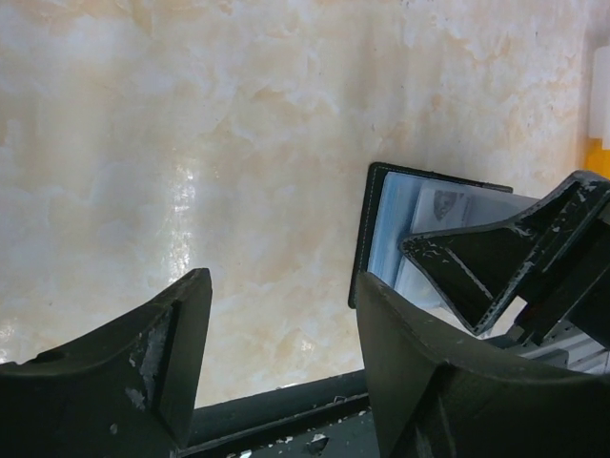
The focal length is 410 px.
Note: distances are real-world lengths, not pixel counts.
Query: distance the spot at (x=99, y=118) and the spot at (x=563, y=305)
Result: approximately 24.1 centimetres
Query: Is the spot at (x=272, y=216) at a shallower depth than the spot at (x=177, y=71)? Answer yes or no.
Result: no
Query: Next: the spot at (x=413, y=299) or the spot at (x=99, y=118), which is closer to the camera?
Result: the spot at (x=99, y=118)
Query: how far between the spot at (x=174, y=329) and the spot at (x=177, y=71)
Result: approximately 14.1 centimetres
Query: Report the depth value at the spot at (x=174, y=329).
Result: approximately 9.7 centimetres
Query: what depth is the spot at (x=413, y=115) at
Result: approximately 30.7 centimetres
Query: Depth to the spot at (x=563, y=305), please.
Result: approximately 21.5 centimetres
